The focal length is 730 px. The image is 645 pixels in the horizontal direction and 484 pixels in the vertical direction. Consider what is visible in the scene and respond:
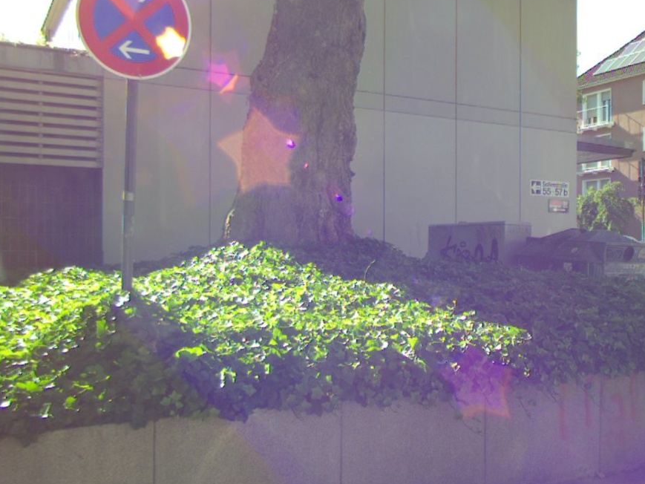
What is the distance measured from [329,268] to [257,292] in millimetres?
1455

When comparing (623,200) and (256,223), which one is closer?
(256,223)

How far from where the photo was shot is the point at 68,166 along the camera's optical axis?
1223cm

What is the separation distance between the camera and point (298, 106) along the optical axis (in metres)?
7.76

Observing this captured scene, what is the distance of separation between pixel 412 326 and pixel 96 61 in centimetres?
227

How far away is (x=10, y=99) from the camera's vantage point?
1113cm

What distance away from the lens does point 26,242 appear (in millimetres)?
12063

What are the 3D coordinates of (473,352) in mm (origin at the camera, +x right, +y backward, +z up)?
(937, -4438, -656)

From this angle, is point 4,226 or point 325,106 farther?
point 4,226

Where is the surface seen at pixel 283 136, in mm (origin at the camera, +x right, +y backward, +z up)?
(-401, -7748, 1063)

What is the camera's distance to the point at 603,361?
479cm

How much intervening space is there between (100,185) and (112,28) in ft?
25.3

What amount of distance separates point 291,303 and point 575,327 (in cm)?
198

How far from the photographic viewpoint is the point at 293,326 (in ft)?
14.0

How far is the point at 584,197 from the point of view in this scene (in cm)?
4423

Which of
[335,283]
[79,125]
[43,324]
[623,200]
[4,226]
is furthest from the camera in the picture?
[623,200]

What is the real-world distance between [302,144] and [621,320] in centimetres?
390

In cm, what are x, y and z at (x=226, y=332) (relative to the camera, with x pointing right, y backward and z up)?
(-54, -425, -50)

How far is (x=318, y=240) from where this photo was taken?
7.35 meters

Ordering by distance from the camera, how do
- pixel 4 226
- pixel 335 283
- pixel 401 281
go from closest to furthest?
pixel 335 283 → pixel 401 281 → pixel 4 226

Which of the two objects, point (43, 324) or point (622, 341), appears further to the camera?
point (622, 341)

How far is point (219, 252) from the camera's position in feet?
24.3

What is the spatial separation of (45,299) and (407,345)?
99.6 inches
